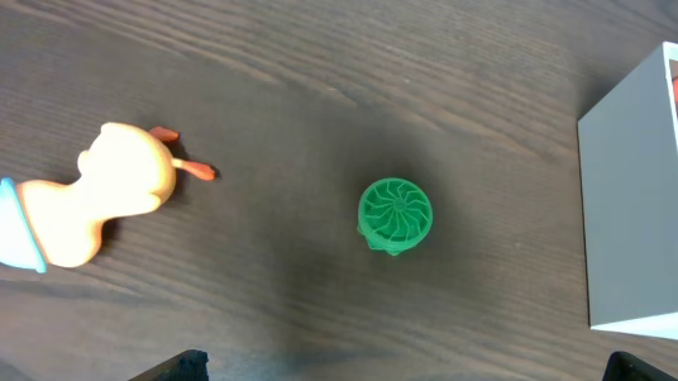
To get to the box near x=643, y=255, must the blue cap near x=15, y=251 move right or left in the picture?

Right.

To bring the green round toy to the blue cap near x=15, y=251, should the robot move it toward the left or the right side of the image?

Left.

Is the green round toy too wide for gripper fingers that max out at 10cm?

Nope.

